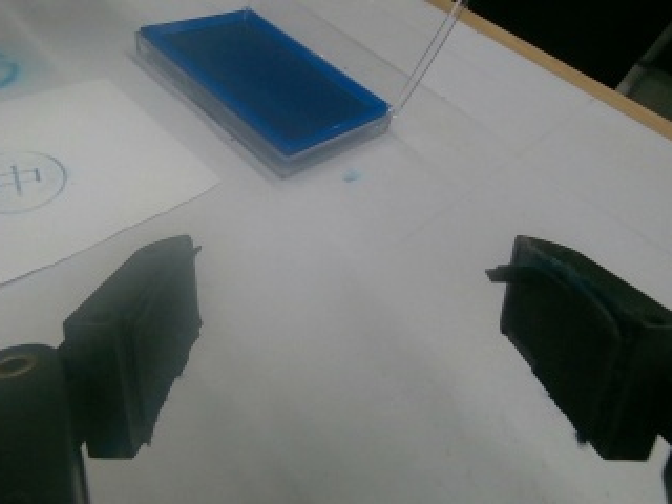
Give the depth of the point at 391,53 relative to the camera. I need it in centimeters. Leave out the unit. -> 35.8
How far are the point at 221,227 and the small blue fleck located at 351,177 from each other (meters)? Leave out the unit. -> 0.080
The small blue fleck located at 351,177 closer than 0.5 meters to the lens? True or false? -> true
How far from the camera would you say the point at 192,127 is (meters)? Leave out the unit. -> 0.241
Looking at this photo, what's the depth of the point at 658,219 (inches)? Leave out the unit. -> 11.5
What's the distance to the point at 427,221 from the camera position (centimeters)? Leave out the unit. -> 23.6
